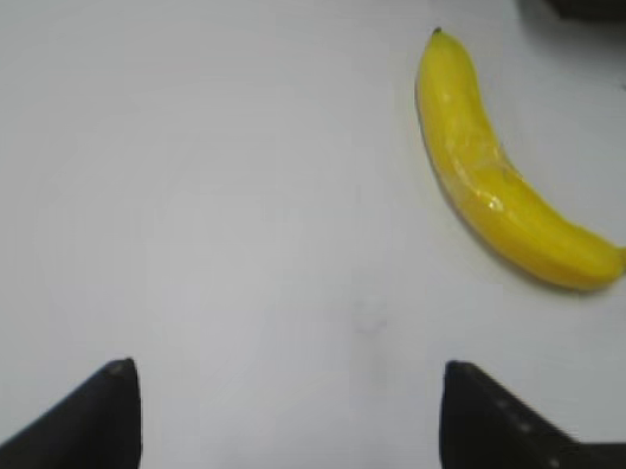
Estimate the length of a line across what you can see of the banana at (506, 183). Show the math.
Real span ≈ 16.5 cm
Opposite edges: (418, 78), (594, 289)
Span in pixels = sqrt((594 - 418)^2 + (289 - 78)^2) = 275 px
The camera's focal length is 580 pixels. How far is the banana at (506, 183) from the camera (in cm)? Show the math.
Distance from the camera = focal length * real span / span in pixels = 580 * 16.5 / 275 = 34.8 cm
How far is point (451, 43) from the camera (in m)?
0.37
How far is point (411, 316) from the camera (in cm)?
34.4
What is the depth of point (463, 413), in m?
0.10
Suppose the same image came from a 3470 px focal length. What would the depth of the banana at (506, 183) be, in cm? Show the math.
Distance from the camera = focal length * real span / span in pixels = 3470 * 16.5 / 275 = 208.2 cm
